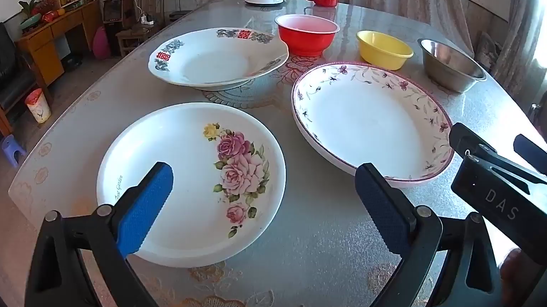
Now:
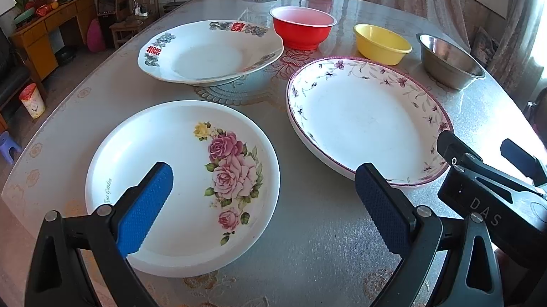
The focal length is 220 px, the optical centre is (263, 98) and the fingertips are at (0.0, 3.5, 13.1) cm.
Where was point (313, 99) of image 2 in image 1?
[317, 102]
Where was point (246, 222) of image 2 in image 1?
[253, 216]
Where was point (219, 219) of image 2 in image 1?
[227, 213]
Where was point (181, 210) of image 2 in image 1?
[188, 206]
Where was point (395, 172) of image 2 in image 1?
[397, 170]
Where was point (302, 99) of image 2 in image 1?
[307, 102]
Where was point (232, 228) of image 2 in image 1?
[239, 222]
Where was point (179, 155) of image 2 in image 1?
[188, 155]
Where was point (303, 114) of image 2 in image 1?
[308, 116]
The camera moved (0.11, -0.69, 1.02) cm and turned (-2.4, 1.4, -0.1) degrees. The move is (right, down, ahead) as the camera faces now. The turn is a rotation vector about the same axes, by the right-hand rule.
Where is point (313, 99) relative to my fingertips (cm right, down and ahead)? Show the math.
Same point in image 1: (317, 102)
Lens distortion: small
Without the rotation = (317, 102) rotated by (2.4, -1.4, 0.1) degrees = (311, 93)
Shift in y = 93 - 99 = -6 px, too small to triangulate
Estimated depth ~ 24.6 cm
Right of the camera = (x - centre x) * depth / focal length = (313 - 263) * 24.6 / 220 = 5.6 cm
Down from the camera = (y - centre y) * depth / focal length = (99 - 98) * 24.6 / 220 = 0.1 cm
Offset = (right, down, depth) - fingertips = (5.6, 0.1, 24.6) - (0.0, 3.5, 13.1) = (5.6, -3.4, 11.5) cm
Between the fingers? no
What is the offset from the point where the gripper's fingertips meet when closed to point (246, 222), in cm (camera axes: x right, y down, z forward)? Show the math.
Same point in image 1: (253, 216)
Lens distortion: too large to triangulate
Estimated depth ~ 13.0 cm
Right of the camera ~ -1.1 cm
Down from the camera ~ 8.3 cm
Offset = (right, down, depth) - fingertips = (-1.1, 8.3, 13.0) - (0.0, 3.5, 13.1) = (-1.1, 4.8, -0.1) cm
Between the fingers? no
